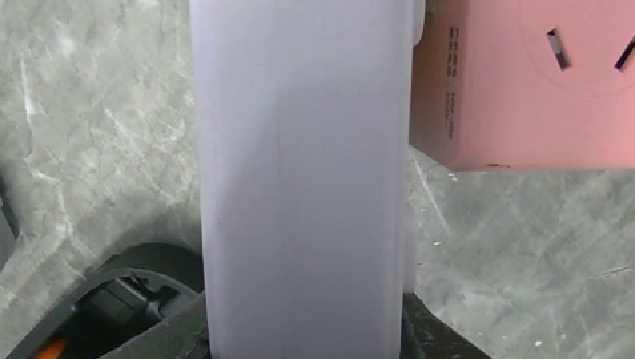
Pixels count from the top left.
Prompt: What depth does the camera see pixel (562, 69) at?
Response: It's roughly 3.9 in from the lens.

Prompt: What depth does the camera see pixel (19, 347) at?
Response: It's roughly 9.3 in from the lens.

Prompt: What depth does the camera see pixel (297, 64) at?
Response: It's roughly 3.0 in from the lens.

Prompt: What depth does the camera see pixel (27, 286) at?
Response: It's roughly 10.4 in from the lens.

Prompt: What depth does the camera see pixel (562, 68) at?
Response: It's roughly 3.9 in from the lens.

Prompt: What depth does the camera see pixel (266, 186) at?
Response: It's roughly 3.2 in from the lens.

